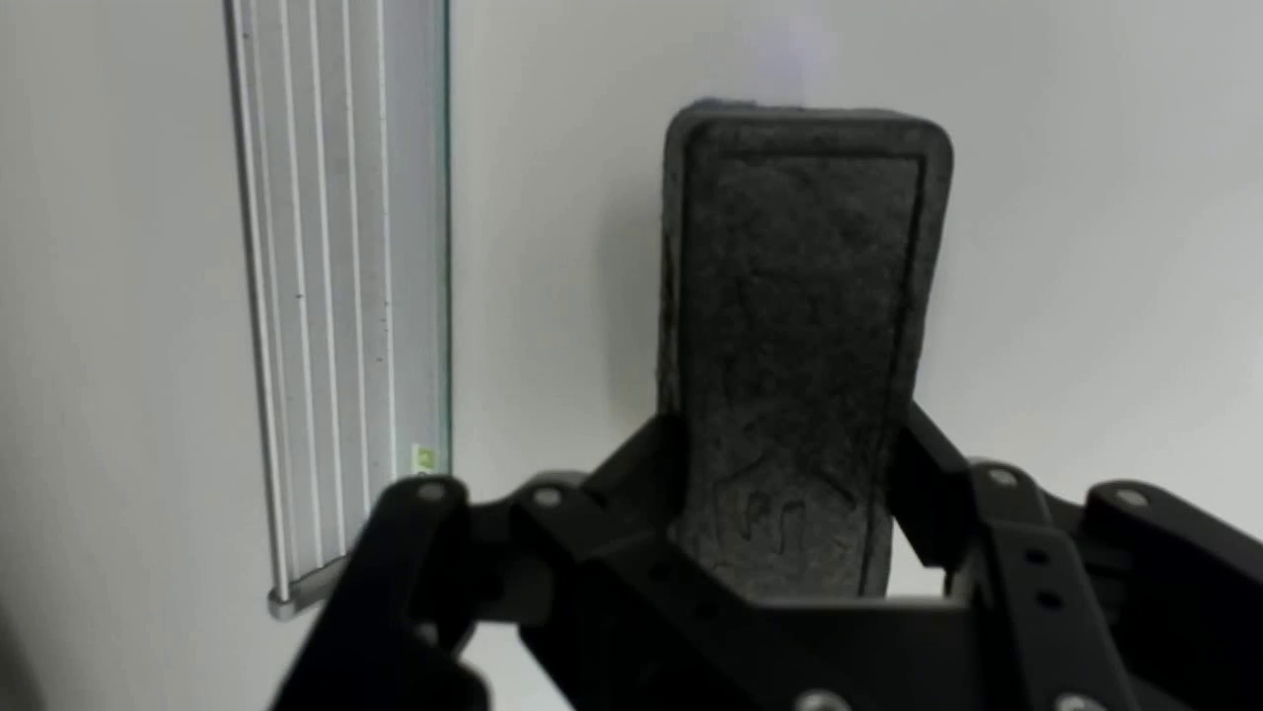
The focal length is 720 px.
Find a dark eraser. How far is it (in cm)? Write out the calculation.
Position in the image: (804, 189)
Opposite edges: (660, 347), (917, 360)
Apparent span = sqrt((917 - 660)**2 + (360 - 347)**2) = 257 px
True span ~ 5.1 cm
Distance = focal length * true span / apparent span = 720 * 5.1 / 257 = 14.3 cm
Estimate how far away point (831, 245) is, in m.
0.14
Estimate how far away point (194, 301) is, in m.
0.41
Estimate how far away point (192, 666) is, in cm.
53.7
